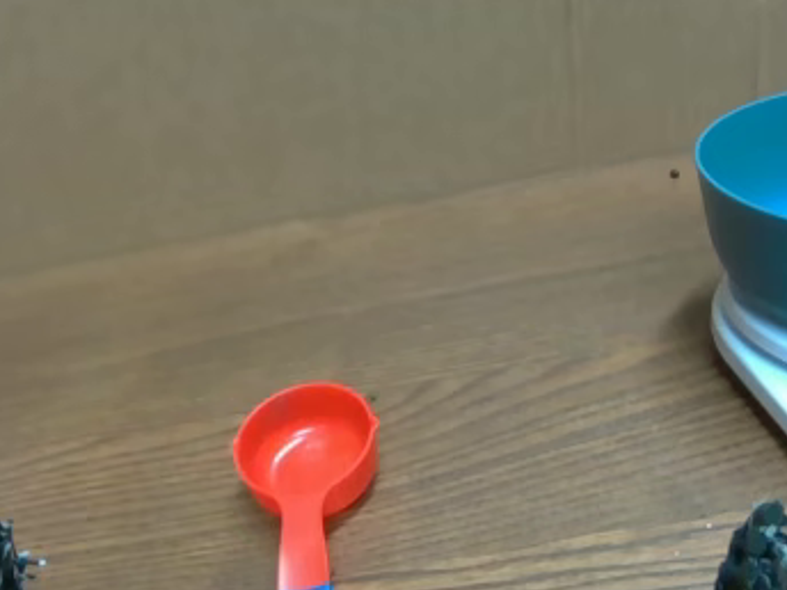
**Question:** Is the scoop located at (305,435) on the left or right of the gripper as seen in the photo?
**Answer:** For the scoop located at (305,435), it's left.

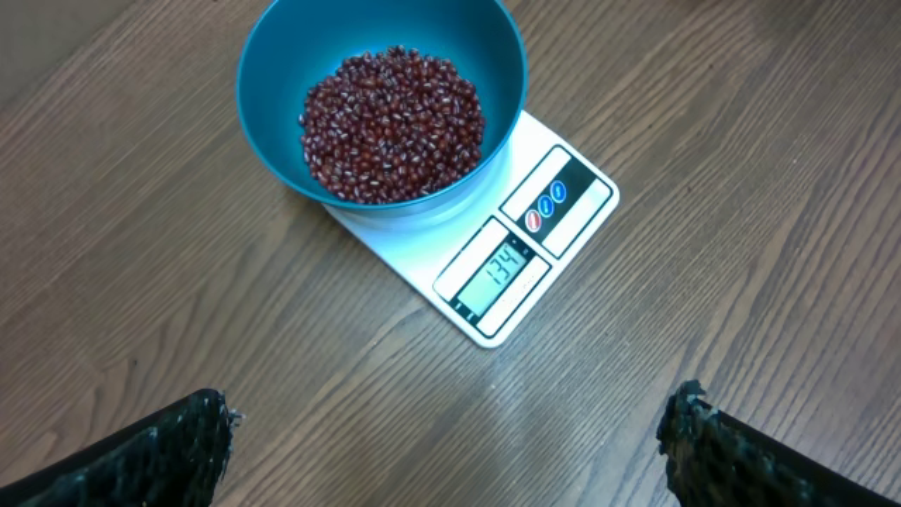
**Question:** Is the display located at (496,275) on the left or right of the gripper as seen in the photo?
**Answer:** For the display located at (496,275), it's right.

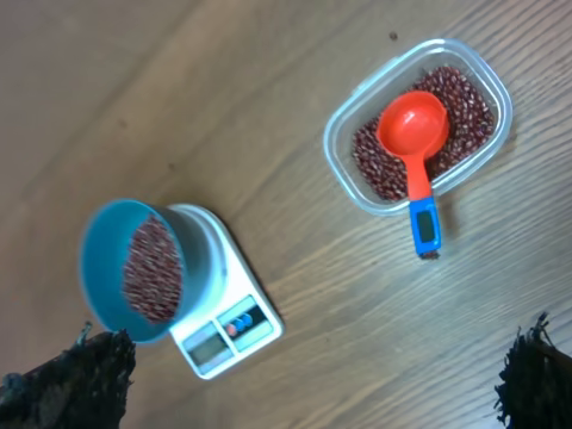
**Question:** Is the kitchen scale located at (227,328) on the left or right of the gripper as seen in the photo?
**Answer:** For the kitchen scale located at (227,328), it's left.

